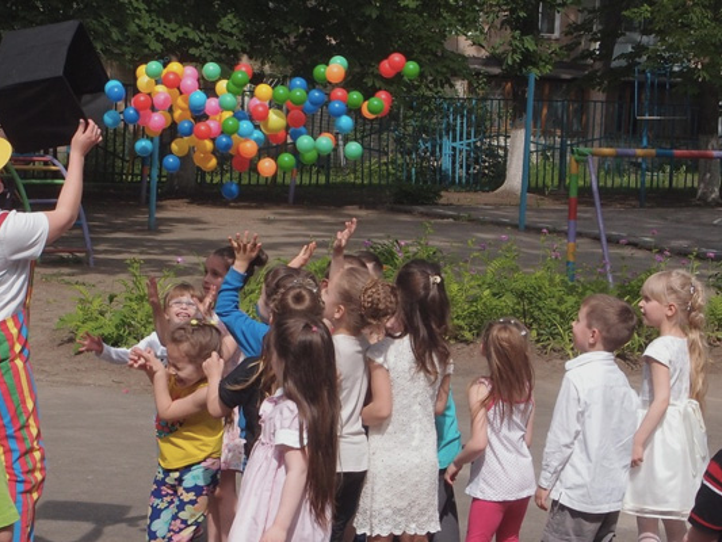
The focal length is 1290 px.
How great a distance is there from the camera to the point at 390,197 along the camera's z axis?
25590 millimetres

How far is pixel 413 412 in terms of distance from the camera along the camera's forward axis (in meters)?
4.77

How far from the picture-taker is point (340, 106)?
26.0 feet

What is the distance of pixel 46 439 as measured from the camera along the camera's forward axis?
24.4 ft

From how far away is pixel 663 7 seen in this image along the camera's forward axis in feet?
82.1

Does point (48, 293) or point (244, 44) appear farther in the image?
point (244, 44)

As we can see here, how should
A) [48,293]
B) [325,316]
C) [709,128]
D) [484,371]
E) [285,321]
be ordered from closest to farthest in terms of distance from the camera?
[285,321]
[325,316]
[484,371]
[48,293]
[709,128]

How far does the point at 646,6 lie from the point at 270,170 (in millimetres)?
19823

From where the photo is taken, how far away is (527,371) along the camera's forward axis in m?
4.94

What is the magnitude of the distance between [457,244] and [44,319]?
7.81 meters

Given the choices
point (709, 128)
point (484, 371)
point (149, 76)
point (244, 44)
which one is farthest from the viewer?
point (709, 128)

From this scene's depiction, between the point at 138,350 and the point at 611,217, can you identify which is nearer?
the point at 138,350

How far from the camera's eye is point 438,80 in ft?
82.2

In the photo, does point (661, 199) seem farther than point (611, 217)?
Yes

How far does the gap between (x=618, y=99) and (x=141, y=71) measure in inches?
1406

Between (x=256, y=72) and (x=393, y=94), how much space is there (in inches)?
123

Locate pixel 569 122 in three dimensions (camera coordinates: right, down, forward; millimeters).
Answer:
(5719, -4067, 35373)

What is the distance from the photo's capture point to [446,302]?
4.96 m

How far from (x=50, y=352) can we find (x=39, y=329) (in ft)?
2.31

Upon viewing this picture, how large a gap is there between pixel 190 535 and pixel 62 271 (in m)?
8.89

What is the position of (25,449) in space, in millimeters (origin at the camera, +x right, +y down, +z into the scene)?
(-1149, 609, 4385)

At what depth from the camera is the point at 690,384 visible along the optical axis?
5365 mm

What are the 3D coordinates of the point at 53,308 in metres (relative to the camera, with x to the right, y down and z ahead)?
(-2.71, 0.33, 11.31)
